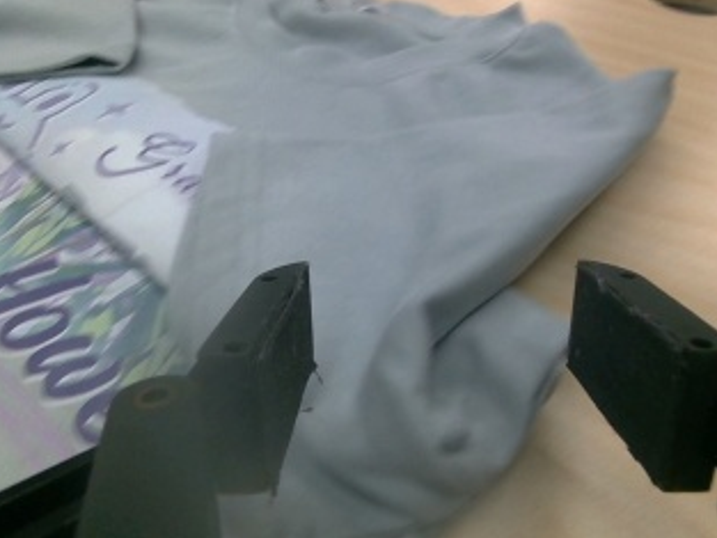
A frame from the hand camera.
The point at (406, 42) or the point at (175, 172): which one is farther away from the camera? -> point at (406, 42)
Check if the point at (342, 486) is closer to camera than the point at (395, 136). -> Yes.
Camera-to-point at (452, 454) range (centimeters)? Just the number. -> 9.6
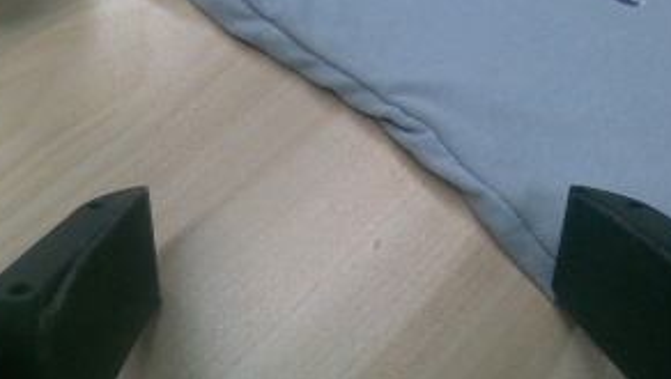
The point at (281, 17) or the point at (628, 352): which one is farther away from the camera? -> point at (281, 17)
Check if the point at (5, 207) is closer to camera than the point at (639, 331). -> No.
Camera-to-point at (40, 102) range (centimeters)? Just the number. -> 12.0
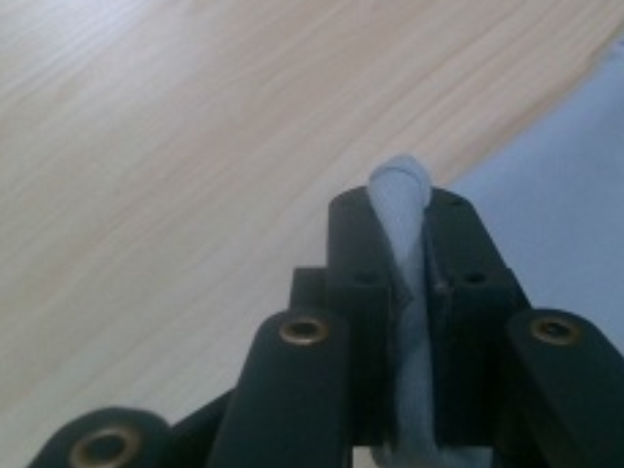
The point at (121, 302) or the point at (354, 69): which one is farther away from the camera? -> point at (354, 69)
Check if the point at (581, 209) is closer to camera than the point at (348, 253). -> No.
Camera-to-point at (562, 299) range (centimeters)? Just the number. -> 24.5
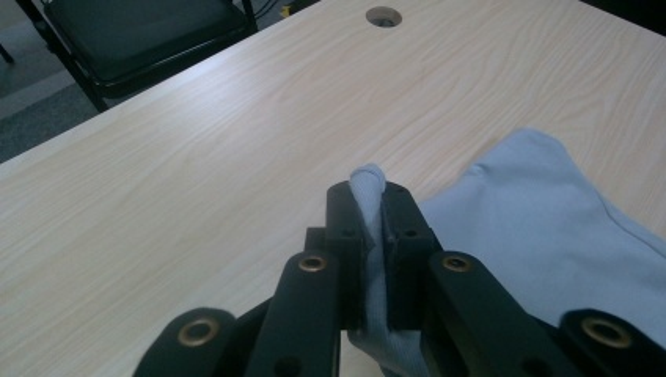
The point at (16, 277) or the point at (264, 52): which one is farther away from the camera? -> point at (264, 52)
Check if the point at (594, 24) is closer to camera than the point at (286, 167). -> No.
Camera-to-point at (102, 109) range (centimeters)? Just the number. -> 76.5
